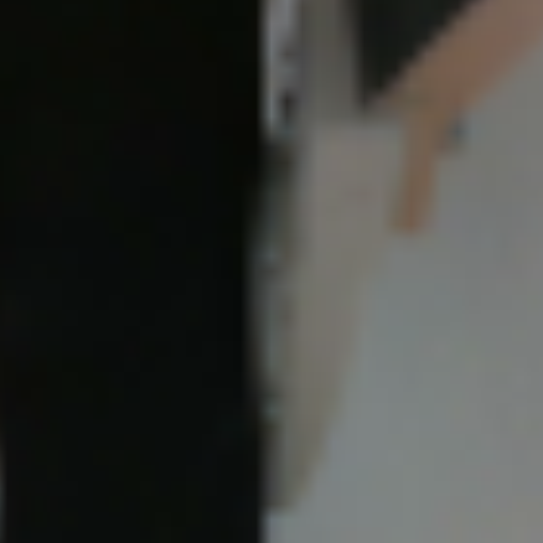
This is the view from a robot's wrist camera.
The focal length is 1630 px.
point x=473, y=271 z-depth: 389 mm
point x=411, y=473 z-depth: 398 mm
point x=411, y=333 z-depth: 389 mm
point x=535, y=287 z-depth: 391 mm
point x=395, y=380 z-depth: 391 mm
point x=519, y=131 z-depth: 391 mm
